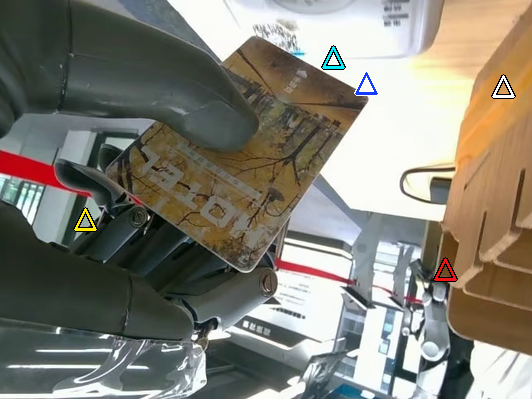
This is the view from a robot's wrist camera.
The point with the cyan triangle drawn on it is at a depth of 172 millimeters.
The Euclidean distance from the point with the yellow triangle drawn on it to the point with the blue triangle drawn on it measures 3438 millimeters.
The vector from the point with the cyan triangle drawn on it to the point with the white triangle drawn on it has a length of 75 millimeters.
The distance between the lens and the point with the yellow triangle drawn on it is 3200 millimeters.
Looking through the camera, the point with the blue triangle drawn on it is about 246 millimeters away.
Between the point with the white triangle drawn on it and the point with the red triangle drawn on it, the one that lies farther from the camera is the point with the red triangle drawn on it.
